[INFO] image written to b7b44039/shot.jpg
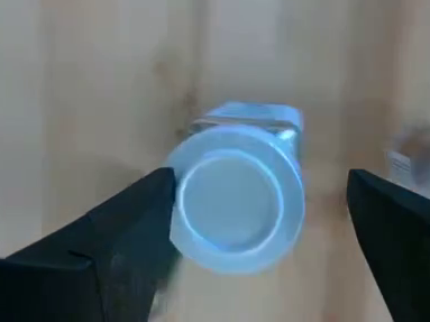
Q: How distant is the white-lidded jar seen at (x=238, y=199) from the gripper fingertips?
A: 12 mm
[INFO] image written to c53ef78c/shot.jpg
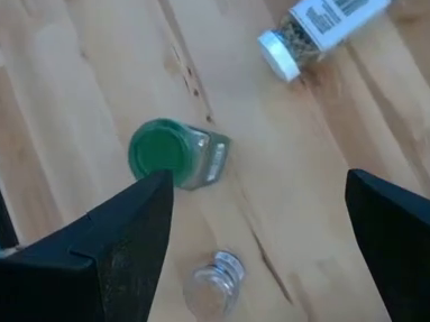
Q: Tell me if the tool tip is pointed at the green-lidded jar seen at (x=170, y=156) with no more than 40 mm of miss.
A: No
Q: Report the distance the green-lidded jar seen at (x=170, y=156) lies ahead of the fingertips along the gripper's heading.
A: 105 mm
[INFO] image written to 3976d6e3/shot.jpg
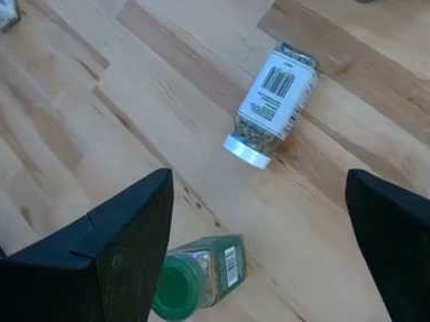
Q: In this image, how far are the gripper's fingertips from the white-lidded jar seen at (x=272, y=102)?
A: 207 mm
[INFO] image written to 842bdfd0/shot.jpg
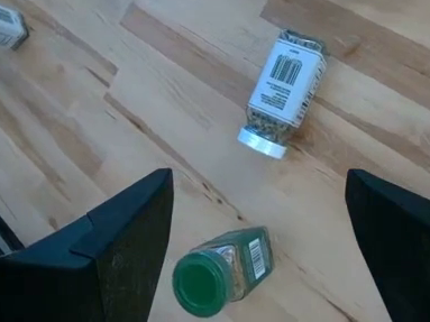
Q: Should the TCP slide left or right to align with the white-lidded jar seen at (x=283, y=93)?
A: Right
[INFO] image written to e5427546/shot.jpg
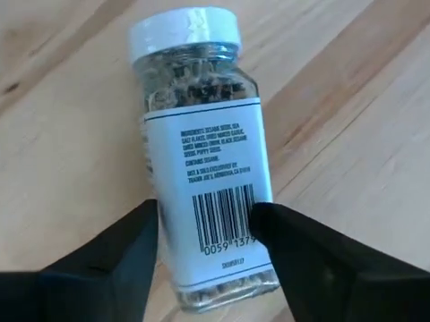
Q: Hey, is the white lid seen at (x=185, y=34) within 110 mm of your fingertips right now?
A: Yes
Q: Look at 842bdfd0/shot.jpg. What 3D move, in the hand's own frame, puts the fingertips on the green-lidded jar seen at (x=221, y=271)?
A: 15 mm left / 131 mm down / 103 mm forward
